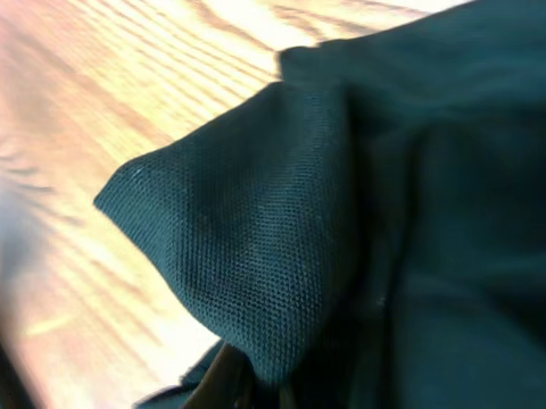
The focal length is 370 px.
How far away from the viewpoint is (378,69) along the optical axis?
4.61 inches

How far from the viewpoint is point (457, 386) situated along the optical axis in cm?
11.0

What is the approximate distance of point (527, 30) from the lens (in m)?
0.094

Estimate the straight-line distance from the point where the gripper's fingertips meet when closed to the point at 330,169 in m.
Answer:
0.048

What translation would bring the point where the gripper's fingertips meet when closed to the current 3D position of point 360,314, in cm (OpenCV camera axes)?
(2.9, -0.1, 2.0)

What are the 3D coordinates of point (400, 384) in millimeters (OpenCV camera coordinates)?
(40, 56, 115)

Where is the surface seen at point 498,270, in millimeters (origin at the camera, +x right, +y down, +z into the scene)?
(63, 19, 104)

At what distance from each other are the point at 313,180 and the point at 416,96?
0.142 ft

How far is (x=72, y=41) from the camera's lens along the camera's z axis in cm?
23.3

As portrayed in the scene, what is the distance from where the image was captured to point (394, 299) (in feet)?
0.383

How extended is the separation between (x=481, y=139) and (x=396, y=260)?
4.3 cm

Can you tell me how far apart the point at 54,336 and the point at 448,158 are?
0.318 meters

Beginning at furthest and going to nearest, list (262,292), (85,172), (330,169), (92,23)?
1. (85,172)
2. (92,23)
3. (330,169)
4. (262,292)

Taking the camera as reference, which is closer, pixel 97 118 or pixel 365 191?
pixel 365 191

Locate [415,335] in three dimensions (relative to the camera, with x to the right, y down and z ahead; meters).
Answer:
(0.044, 0.040, 0.114)

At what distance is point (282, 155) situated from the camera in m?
0.105

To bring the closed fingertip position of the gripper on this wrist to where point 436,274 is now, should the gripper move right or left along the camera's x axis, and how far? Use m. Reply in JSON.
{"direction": "right", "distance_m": 0.052}

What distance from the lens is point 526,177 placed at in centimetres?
9.7

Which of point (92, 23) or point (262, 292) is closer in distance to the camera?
point (262, 292)

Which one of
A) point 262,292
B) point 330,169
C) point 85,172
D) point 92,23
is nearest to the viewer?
point 262,292

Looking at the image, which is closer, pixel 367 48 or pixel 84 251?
pixel 367 48

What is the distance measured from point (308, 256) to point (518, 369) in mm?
71

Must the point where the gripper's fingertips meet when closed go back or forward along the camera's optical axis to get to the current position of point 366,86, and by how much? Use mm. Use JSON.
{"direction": "forward", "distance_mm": 24}

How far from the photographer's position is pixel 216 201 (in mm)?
95

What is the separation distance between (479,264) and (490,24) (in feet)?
0.215

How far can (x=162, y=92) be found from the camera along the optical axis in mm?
186

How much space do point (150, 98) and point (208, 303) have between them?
0.472 ft
